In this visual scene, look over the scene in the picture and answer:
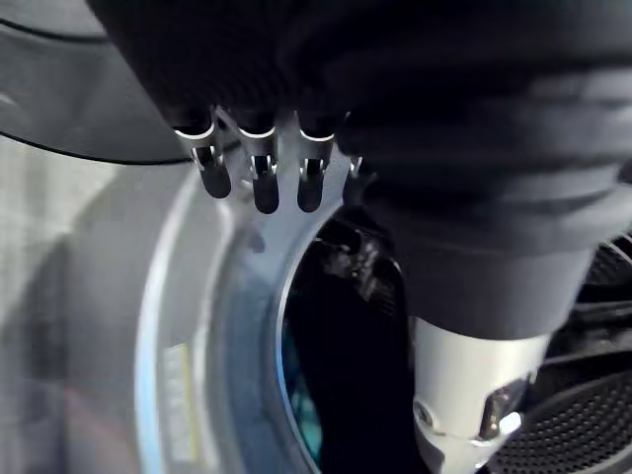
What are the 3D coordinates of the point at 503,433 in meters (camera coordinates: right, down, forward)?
(0.046, 0.047, 0.076)

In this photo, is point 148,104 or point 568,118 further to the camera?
point 148,104

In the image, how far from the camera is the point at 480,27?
4.3cm

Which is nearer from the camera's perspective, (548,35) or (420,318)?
(548,35)

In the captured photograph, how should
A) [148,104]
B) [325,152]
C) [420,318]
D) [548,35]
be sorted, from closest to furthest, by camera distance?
[548,35]
[420,318]
[325,152]
[148,104]

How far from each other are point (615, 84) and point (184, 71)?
85 millimetres

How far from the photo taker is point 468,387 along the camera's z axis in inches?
2.69

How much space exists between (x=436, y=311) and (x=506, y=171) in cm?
3.0

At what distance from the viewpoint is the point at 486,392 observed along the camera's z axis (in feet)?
0.223

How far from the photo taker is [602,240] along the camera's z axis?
0.054m

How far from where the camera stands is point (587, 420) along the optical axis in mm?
481

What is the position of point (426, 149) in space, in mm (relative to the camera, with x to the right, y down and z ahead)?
(18, -18, 54)

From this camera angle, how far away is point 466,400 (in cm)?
7.1

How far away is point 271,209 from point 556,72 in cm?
15.3

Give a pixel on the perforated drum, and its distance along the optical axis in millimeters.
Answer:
(584, 426), 481 millimeters

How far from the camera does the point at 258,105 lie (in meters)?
0.079

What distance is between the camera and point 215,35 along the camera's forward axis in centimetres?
5.9
